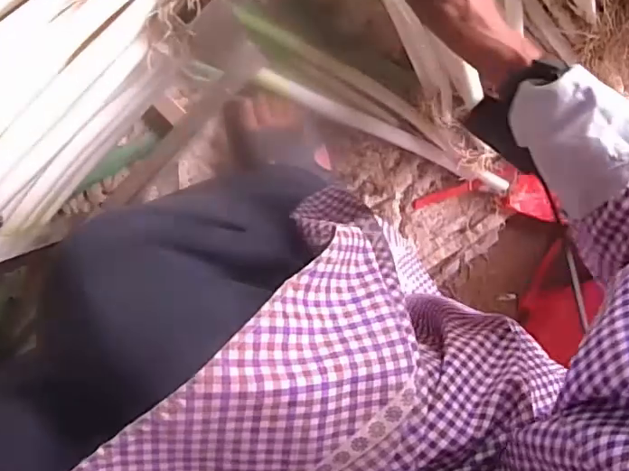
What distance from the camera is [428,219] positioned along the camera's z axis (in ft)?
2.541

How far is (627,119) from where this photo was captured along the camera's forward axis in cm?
30.9

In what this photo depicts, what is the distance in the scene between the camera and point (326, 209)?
1.549 feet

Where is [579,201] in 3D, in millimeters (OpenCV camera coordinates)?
(179, -20, 347)

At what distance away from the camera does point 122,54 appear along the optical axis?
0.385 meters

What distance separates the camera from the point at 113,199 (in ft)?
2.387

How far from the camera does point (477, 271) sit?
0.794 metres

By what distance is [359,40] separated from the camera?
0.714 meters

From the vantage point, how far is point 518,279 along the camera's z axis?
2.641 ft

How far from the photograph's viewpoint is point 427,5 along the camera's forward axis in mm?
359
